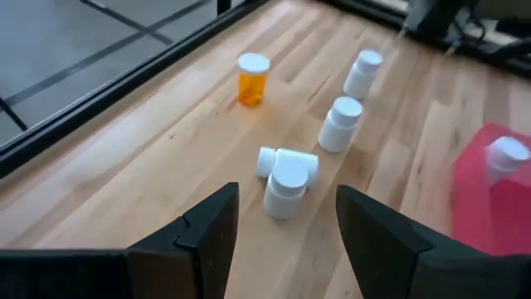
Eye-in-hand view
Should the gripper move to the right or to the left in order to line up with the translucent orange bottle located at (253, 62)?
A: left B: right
A
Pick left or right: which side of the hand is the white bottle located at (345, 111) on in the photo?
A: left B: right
B
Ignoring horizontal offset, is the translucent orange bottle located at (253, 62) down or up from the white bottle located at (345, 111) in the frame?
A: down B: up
B
